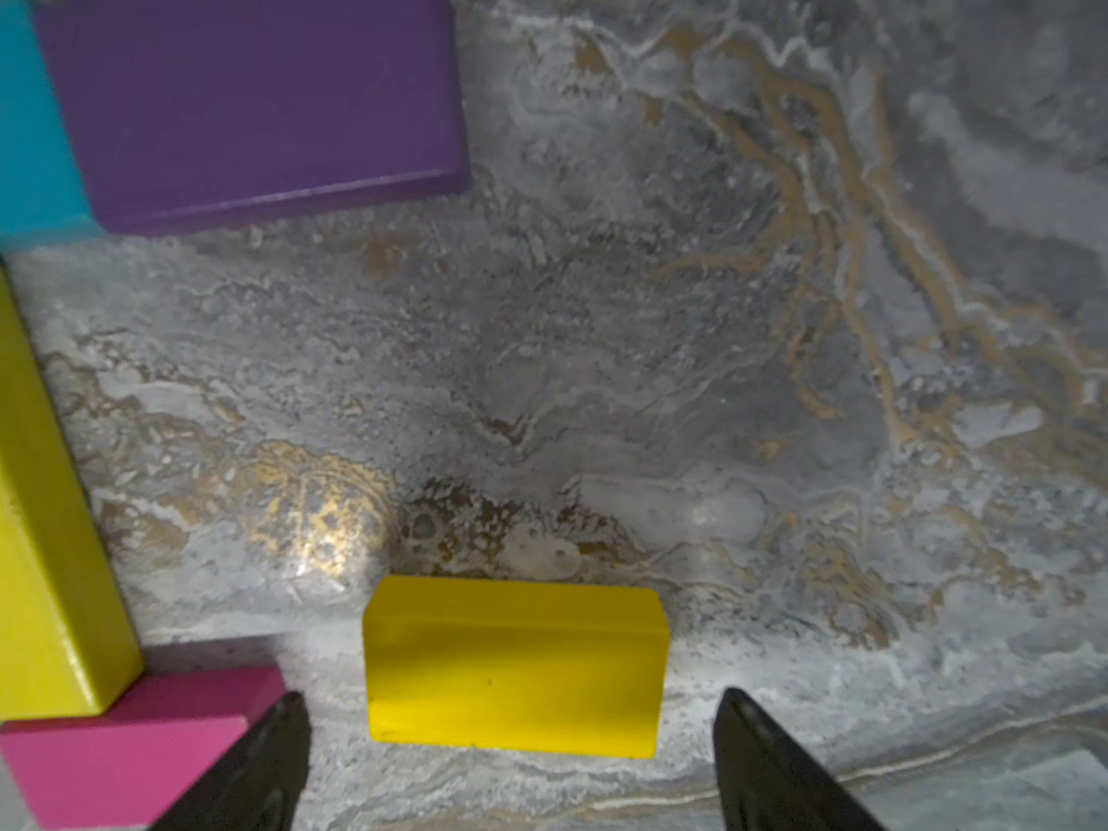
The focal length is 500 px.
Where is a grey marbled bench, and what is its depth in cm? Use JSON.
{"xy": [829, 348], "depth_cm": 9.7}
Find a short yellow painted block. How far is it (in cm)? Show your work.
Position in the image: (512, 664)
Edge pixels: (364, 659), (665, 674)
Apparent size = √((665 − 364)² + (674 − 659)²) = 301 px
Physical size ≈ 6.1 cm
Depth = focal length × physical size / apparent size = 500 × 6.1 / 301 = 10.1 cm
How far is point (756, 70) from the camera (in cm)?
8.5
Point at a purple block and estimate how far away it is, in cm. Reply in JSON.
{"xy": [257, 107], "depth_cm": 7.7}
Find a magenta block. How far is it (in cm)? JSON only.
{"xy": [134, 750], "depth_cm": 11.1}
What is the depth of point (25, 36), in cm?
7.7
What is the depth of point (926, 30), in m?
0.083
